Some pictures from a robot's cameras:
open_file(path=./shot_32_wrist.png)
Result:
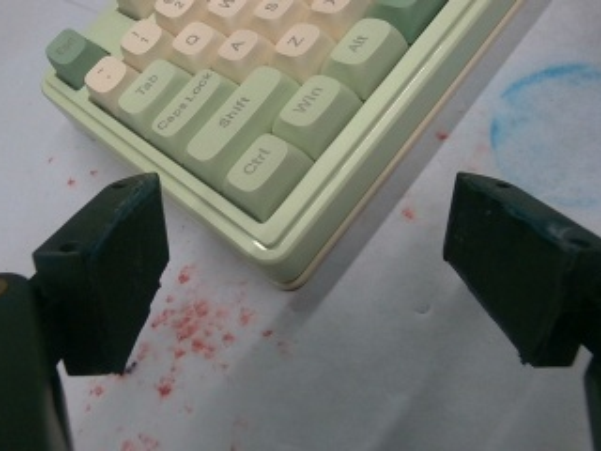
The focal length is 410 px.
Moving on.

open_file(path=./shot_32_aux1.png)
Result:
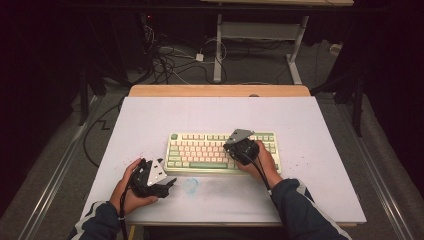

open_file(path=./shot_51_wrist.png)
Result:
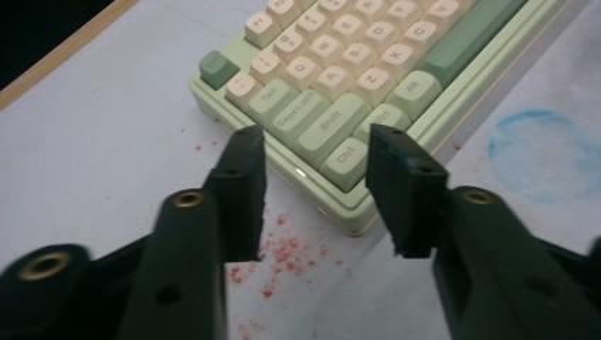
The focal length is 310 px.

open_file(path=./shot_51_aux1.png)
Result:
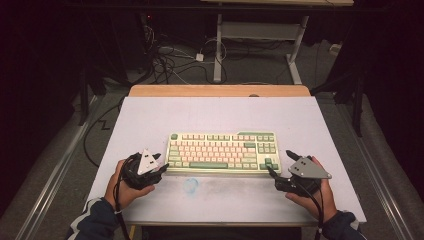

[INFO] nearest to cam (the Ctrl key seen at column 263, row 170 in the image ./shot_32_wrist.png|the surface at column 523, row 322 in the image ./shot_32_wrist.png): surface at column 523, row 322 in the image ./shot_32_wrist.png
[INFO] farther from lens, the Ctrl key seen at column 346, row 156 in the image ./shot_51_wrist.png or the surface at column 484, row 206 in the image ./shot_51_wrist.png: Ctrl key seen at column 346, row 156 in the image ./shot_51_wrist.png
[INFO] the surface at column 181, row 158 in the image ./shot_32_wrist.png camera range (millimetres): 129
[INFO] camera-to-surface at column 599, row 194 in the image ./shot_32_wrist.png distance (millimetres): 110
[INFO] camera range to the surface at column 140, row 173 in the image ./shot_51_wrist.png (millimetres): 208
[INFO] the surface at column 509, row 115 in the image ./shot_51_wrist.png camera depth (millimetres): 154
